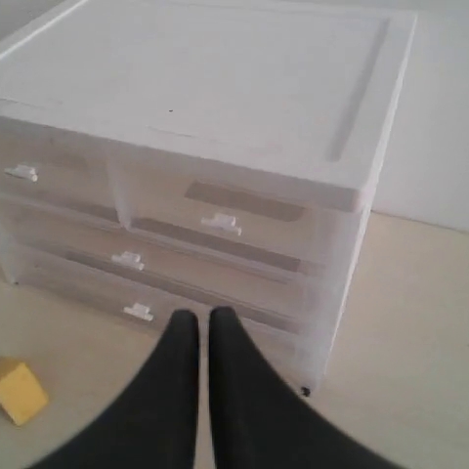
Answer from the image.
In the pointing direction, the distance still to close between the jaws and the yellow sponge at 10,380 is 9.3 inches.
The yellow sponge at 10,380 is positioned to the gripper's left.
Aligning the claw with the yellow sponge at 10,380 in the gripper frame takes 6.3 inches left and 8.0 inches down.
